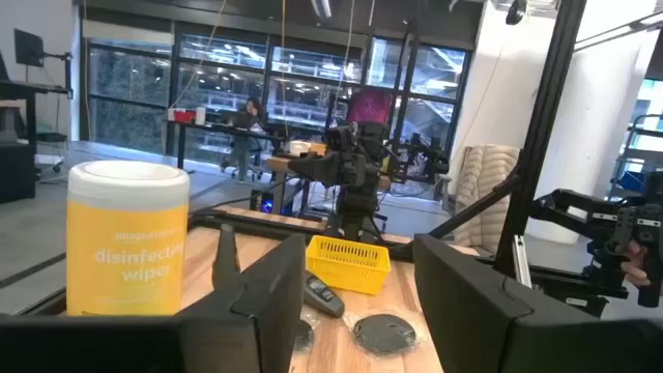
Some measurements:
### The surface at (136, 99) is how far from the camera?
About 4.62m.

### In terms of distance to the camera, which is greater: the surface at (370, 330) or the surface at (601, 107)?
The surface at (601, 107).

### Checking: how far is the surface at (136, 99) from the surface at (23, 288)?
About 3.53m.

### How far does the surface at (23, 288) lie from the point of view of this shot?
About 1.76m.

### 2m — is the surface at (337, 104) closer than that to the camera?
Nope.

### How far do you reckon the surface at (337, 104) is from the surface at (600, 119)?
About 2.89m.

### In this image, is the surface at (629, 159) over 6m away from the camera?
Nope.

### how far away is the surface at (600, 119) from the camera in this shot
About 3.57m.

